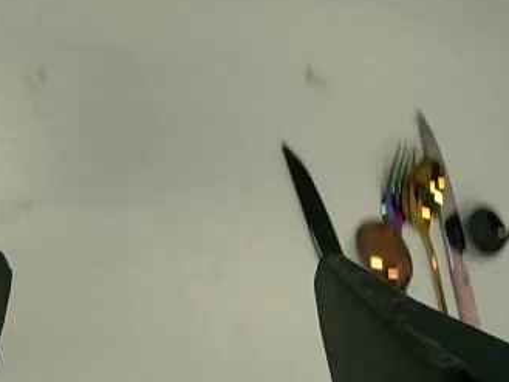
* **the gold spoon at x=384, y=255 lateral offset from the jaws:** right by 0.141 m
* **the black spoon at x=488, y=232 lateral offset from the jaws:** right by 0.229 m
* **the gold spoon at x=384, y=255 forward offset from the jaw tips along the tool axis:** 0.148 m
